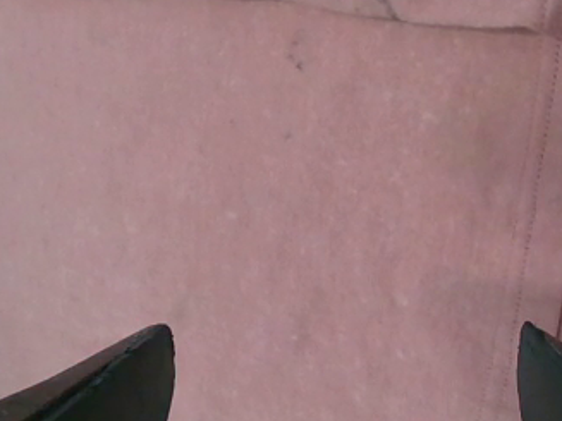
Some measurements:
Along the approach vector, what's the offset from the TCP to the cloth at <346, 172>?
3.9 inches
